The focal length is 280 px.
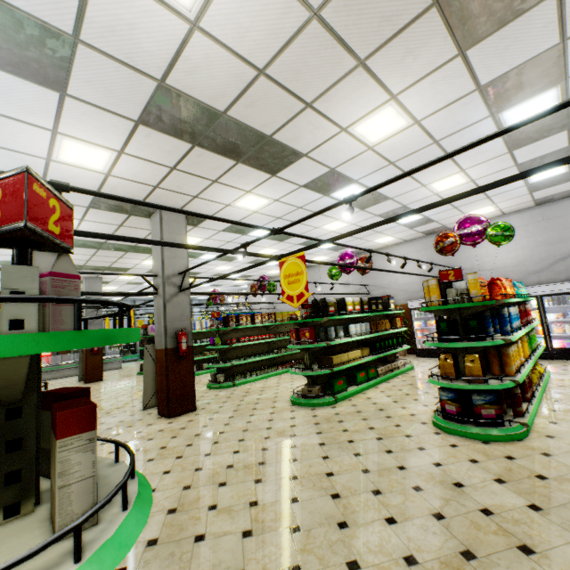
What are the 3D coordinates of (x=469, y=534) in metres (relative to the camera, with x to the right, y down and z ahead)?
(1.54, 2.08, 2.38)

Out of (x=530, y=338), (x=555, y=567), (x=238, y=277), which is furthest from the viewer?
(x=238, y=277)

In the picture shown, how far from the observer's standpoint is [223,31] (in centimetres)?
303

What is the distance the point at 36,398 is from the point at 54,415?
200 millimetres

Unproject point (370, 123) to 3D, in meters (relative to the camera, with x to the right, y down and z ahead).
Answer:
(1.40, -2.67, 4.70)

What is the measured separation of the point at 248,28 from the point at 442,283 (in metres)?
4.60

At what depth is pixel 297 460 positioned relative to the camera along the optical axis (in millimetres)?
3926

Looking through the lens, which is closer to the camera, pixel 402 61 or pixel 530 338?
pixel 402 61

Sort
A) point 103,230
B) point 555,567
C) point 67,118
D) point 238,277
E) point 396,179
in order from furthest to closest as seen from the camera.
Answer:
point 238,277 > point 103,230 > point 67,118 > point 396,179 > point 555,567

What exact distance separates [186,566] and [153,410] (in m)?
5.70

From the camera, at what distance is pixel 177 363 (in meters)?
6.76

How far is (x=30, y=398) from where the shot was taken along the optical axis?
3.29ft

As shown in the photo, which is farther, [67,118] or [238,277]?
[238,277]

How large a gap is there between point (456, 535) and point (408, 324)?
1113 cm

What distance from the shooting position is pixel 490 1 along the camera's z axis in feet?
9.78

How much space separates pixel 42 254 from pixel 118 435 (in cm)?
573

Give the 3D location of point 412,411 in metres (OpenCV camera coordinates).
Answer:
(2.42, 2.40, 5.39)

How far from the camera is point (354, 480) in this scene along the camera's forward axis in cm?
333

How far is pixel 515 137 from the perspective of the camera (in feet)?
18.1

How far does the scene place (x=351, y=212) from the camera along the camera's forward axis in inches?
137

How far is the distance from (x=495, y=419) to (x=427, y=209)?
3.33 meters

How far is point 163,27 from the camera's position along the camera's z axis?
293 cm

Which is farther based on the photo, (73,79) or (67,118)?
(67,118)
